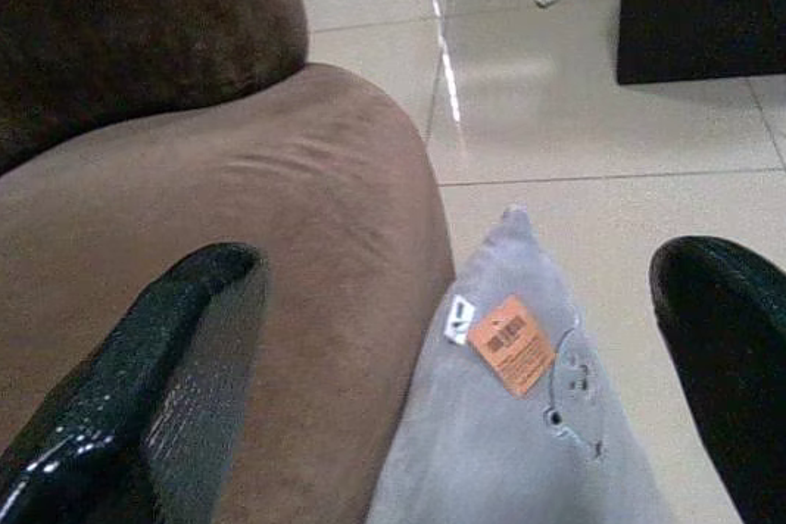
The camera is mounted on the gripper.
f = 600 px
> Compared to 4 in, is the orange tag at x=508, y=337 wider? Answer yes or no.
No
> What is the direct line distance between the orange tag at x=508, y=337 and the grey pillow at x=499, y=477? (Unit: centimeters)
7.8 cm
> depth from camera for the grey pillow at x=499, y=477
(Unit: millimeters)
328 mm
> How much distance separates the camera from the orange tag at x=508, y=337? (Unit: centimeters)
36.3 cm
